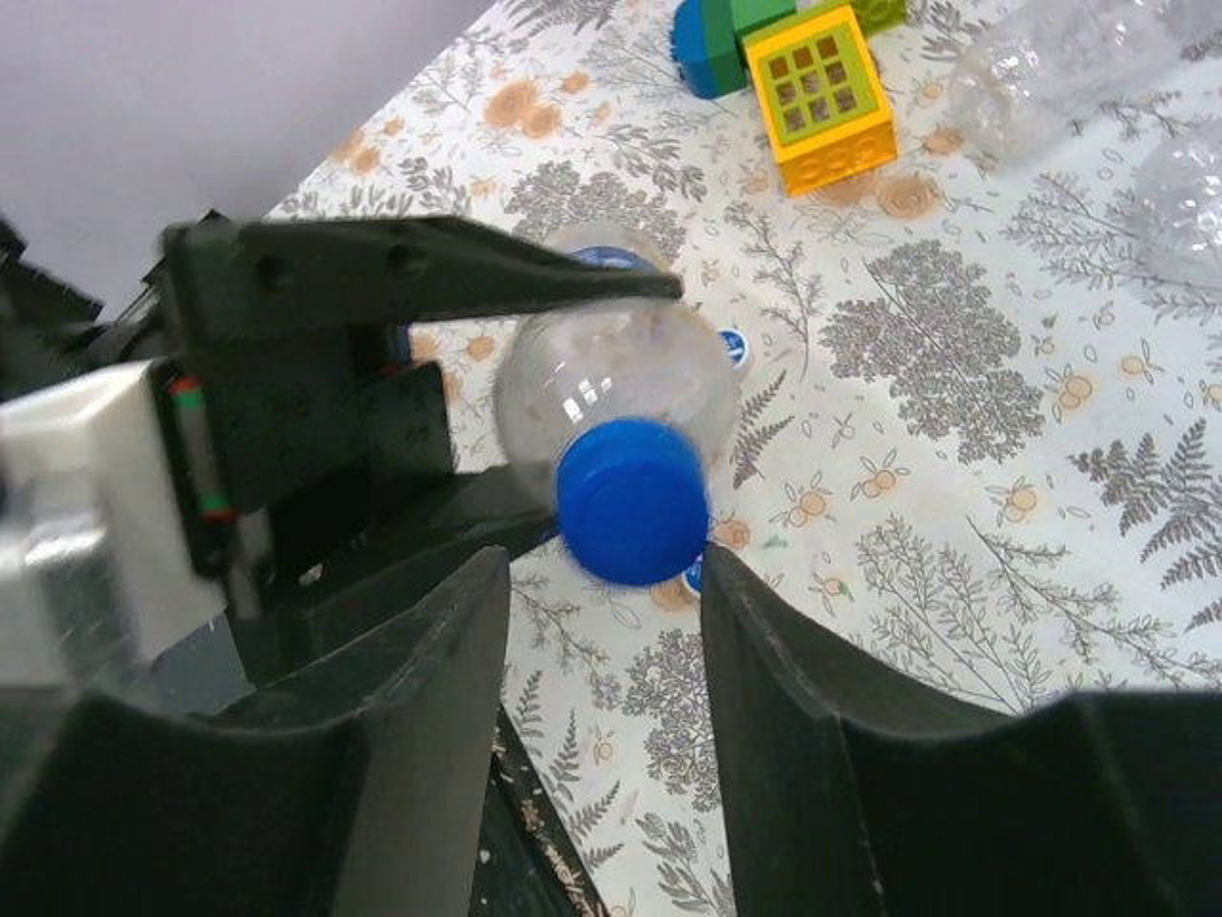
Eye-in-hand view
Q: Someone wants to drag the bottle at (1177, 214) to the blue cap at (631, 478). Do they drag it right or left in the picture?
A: left
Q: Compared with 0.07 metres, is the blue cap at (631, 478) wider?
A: no
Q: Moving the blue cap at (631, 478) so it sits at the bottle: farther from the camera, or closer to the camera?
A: farther
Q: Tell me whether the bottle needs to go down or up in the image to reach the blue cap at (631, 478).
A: down
